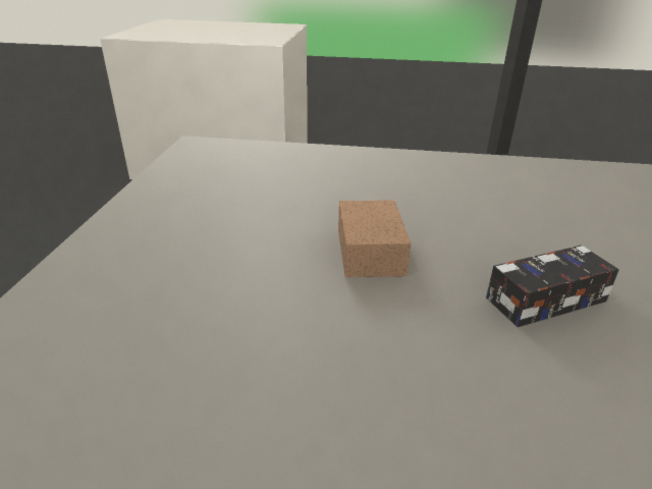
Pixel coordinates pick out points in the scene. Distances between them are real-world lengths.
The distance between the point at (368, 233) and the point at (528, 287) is 213 mm.
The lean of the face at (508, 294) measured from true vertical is 0 deg.
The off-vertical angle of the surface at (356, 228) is 90 deg.
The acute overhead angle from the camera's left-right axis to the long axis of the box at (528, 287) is 21 deg.
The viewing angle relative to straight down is 58 deg.
